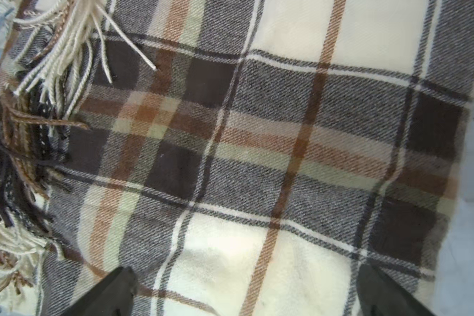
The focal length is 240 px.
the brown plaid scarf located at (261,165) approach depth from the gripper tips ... 10.8 centimetres
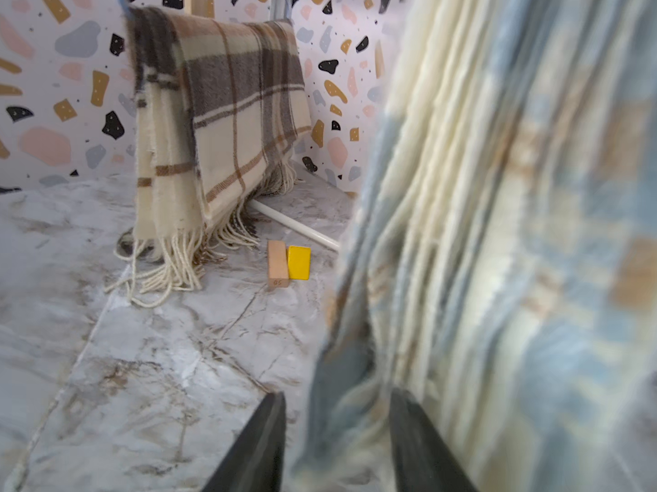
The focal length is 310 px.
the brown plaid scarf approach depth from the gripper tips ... 26.9 centimetres
